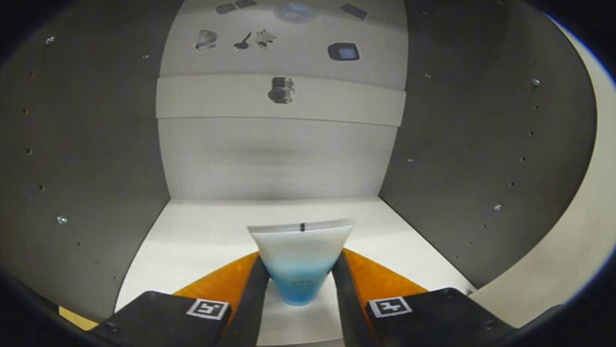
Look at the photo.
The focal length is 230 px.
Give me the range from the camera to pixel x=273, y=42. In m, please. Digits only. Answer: 0.295
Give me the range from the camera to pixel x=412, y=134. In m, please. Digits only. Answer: 0.343
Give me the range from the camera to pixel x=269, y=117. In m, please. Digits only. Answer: 0.342
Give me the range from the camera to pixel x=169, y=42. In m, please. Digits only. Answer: 0.257
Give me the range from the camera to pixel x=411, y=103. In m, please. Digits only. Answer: 0.343
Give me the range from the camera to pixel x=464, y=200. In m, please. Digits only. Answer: 0.231
